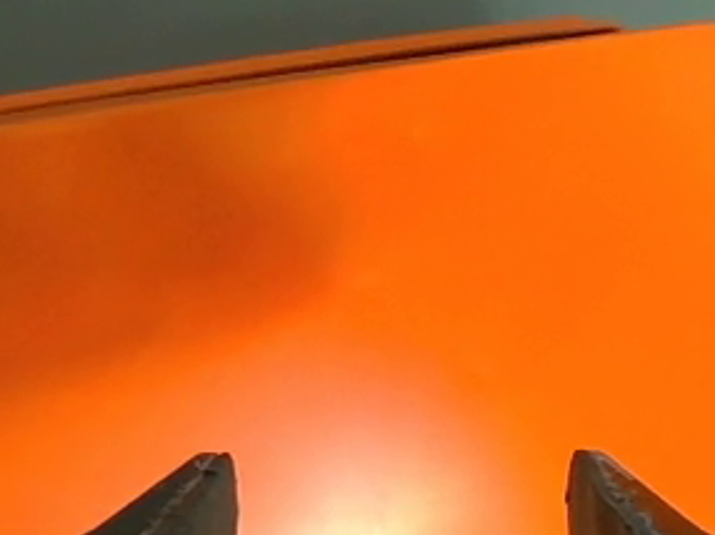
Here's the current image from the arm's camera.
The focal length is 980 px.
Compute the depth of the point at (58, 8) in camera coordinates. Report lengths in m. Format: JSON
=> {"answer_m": 0.239}
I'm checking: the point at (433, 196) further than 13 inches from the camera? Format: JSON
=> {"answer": false}
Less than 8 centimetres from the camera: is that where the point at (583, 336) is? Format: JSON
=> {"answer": false}
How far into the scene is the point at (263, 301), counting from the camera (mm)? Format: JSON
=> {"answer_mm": 171}
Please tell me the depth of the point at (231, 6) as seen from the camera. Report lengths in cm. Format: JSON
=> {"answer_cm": 25.7}
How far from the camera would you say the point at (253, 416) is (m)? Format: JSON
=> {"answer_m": 0.173}
